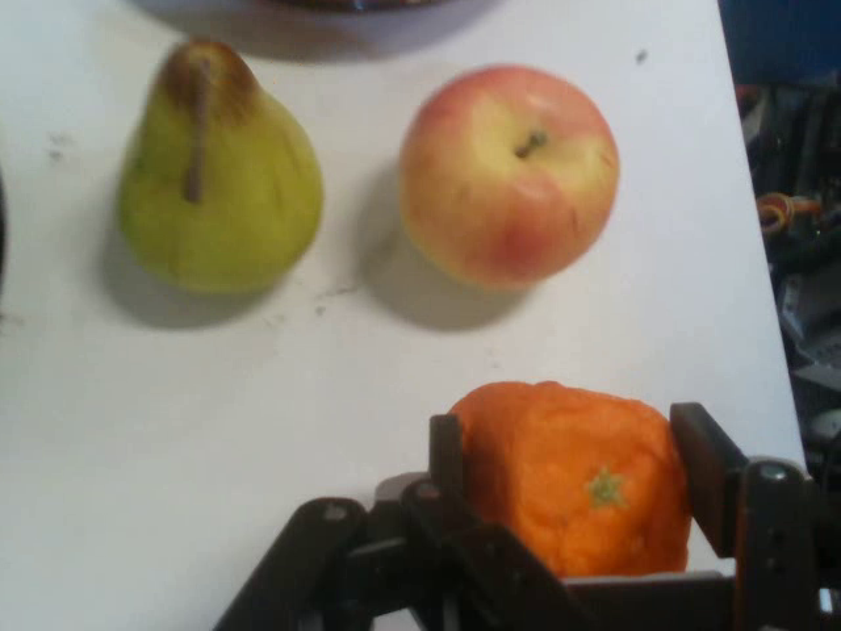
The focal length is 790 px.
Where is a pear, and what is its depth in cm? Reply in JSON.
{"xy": [216, 172], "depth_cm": 24.9}
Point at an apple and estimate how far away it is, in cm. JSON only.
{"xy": [507, 175], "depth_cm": 26.3}
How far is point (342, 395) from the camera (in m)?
0.306
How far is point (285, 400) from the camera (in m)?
0.302
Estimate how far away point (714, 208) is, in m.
0.360
